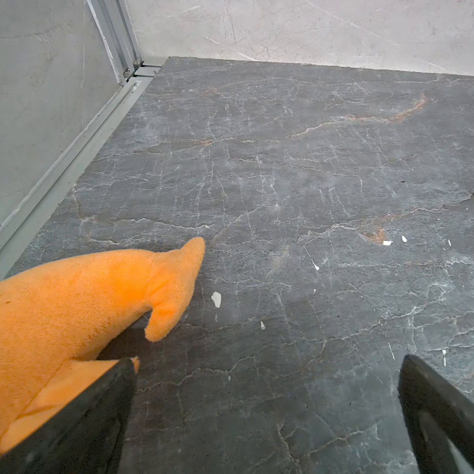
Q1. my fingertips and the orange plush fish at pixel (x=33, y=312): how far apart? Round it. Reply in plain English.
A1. The gap from the gripper tips to the orange plush fish at pixel (x=33, y=312) is around 11 cm.

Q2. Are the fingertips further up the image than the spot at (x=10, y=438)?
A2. Yes.

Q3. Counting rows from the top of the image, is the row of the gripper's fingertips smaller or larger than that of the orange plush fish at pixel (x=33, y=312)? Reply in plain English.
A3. The row number is larger for the gripper's fingertips.

